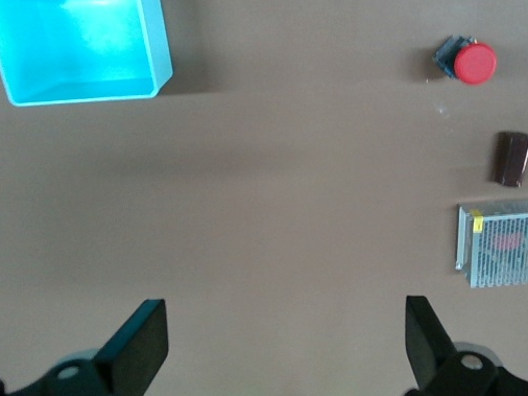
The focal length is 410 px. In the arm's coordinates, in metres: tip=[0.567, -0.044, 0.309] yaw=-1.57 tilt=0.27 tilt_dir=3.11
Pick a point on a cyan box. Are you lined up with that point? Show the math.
Cyan box: pixel (76, 33)
Where the gripper would land: (306, 111)
Offset right in the picture ≈ -0.244 m
Offset up in the picture ≈ 0.090 m
Picture right, in the arm's axes = (cos(yaw), sin(yaw)) = (cos(-1.57), sin(-1.57)) = (0.001, -1.000)
Picture up, in the arm's axes = (-sin(yaw), cos(yaw)) = (1.000, 0.001)
Move = offset right × picture right + offset up × picture up = -0.244 × (0.001, -1.000) + 0.090 × (1.000, 0.001) = (0.090, 0.244) m
Target = tip + move = (0.567, -0.044) + (0.090, 0.244) = (0.657, 0.200) m
Distance to move = √(0.090² + 0.244²) = 0.260 m
Lined up (within 0.02 m)? 0.260 ≥ 0.02, so no
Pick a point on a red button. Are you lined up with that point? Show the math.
Red button: pixel (474, 63)
Where the gripper would land: (306, 111)
Offset right in the picture ≈ 0.157 m
Offset up in the picture ≈ 0.062 m
Picture right, in the arm's axes = (cos(yaw), sin(yaw)) = (cos(-1.57), sin(-1.57)) = (0.001, -1.000)
Picture up, in the arm's axes = (-sin(yaw), cos(yaw)) = (1.000, 0.001)
Move = offset right × picture right + offset up × picture up = 0.157 × (0.001, -1.000) + 0.062 × (1.000, 0.001) = (0.062, -0.157) m
Target = tip + move = (0.567, -0.044) + (0.062, -0.157) = (0.629, -0.201) m
Distance to move = √(0.062² + (-0.157)²) = 0.169 m
Lined up (within 0.02 m)? 0.169 ≥ 0.02, so no
